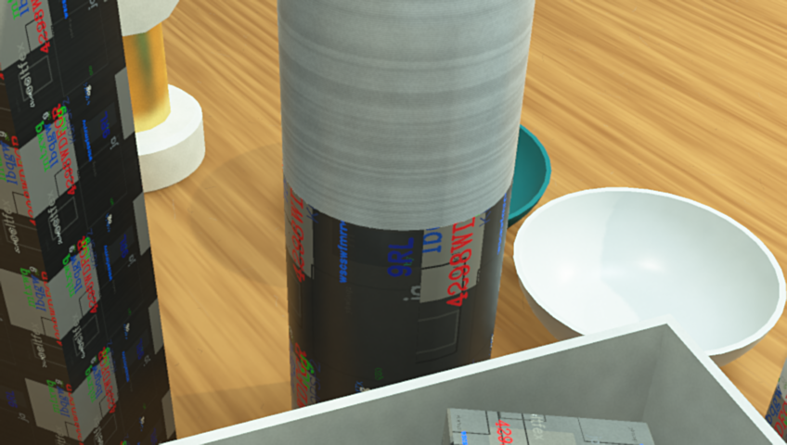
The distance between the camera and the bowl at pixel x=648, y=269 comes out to 58 cm.
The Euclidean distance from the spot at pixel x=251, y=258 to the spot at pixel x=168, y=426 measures 15 cm.
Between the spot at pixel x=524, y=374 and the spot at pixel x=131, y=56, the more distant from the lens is the spot at pixel x=131, y=56.
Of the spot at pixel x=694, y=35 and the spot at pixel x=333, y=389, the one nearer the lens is the spot at pixel x=333, y=389.
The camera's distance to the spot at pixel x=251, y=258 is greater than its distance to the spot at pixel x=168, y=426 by 13 cm.
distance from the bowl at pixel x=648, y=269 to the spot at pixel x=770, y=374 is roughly 9 cm
